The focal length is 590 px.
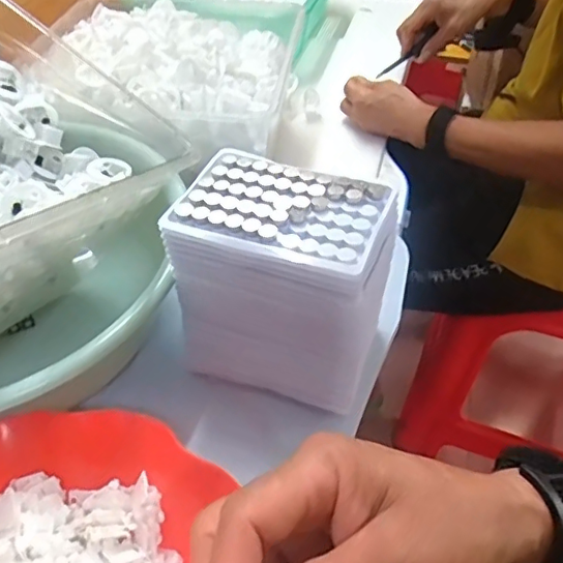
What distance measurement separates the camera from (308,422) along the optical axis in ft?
1.36

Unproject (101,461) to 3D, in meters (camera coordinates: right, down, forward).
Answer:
(-0.109, 0.109, 0.356)

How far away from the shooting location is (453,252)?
79.1cm

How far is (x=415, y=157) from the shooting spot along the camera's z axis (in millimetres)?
752

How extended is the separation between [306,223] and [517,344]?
3.536ft

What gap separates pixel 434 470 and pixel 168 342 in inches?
11.03

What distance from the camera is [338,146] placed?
30.89 inches

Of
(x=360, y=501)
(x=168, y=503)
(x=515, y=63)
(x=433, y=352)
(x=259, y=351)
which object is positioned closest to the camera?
(x=360, y=501)

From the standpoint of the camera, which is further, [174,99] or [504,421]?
[504,421]

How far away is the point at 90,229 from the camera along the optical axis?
39.2 cm

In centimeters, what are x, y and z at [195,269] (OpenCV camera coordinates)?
(-5.5, -0.8, 37.4)

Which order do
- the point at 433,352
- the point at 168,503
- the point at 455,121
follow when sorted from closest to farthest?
1. the point at 168,503
2. the point at 455,121
3. the point at 433,352

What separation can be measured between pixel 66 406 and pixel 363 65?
979 mm

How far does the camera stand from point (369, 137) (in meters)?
0.78

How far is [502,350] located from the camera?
51.65 inches

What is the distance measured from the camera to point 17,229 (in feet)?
0.88

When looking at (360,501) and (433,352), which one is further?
(433,352)

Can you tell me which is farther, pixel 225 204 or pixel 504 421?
pixel 504 421

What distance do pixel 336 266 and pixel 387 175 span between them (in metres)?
0.43

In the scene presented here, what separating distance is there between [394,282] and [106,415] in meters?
0.27

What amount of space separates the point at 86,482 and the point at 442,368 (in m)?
0.80

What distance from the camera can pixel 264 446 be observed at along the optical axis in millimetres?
406

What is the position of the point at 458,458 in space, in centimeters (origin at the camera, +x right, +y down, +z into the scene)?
(32.3, 32.3, 106.9)
